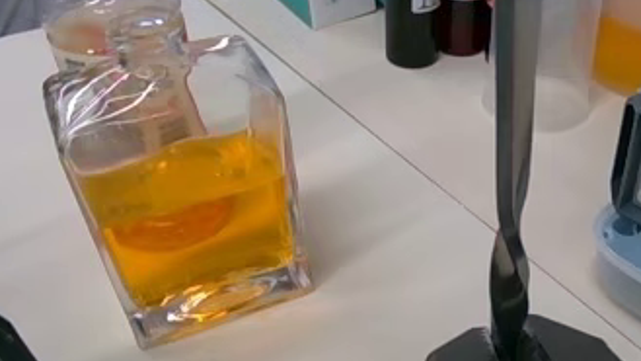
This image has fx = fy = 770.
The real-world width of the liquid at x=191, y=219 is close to 76 mm.
